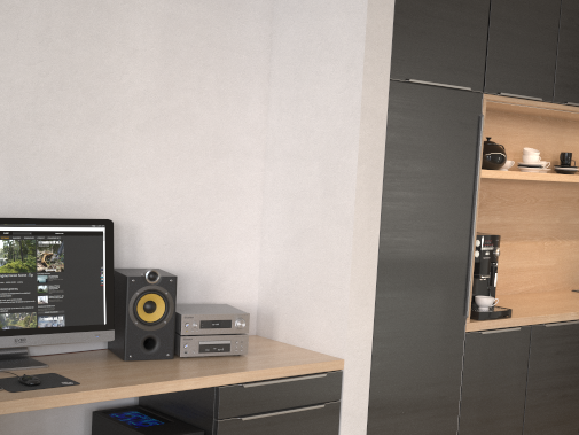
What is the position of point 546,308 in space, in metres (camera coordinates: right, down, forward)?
(1.36, 0.48, 5.27)

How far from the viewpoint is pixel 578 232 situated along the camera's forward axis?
20.1 feet

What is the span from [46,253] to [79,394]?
619mm

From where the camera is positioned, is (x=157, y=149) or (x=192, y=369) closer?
(x=192, y=369)

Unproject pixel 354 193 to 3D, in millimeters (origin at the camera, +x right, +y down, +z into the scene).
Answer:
(265, -97, 4107)

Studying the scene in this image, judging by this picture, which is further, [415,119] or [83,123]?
[415,119]

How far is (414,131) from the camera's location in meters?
4.29

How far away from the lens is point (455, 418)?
4.63m

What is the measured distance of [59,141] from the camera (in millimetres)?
3932

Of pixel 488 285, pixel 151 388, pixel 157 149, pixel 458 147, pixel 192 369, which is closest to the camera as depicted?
pixel 151 388

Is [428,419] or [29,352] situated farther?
[428,419]

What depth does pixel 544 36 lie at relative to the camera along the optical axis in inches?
189

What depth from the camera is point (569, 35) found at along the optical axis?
16.1 feet

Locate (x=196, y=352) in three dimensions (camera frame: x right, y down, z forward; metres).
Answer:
(-0.36, 0.53, 4.03)

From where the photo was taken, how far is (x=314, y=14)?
14.1ft

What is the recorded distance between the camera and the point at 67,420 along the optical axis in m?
4.05

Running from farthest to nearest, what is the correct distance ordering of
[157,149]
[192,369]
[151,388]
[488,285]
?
[488,285]
[157,149]
[192,369]
[151,388]

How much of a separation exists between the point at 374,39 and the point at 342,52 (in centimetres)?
15

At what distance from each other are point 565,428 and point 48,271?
9.46ft

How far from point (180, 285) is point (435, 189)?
45.9 inches

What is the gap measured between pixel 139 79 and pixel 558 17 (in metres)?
2.06

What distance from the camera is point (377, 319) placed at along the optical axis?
4251 millimetres

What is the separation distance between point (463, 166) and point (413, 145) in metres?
0.35
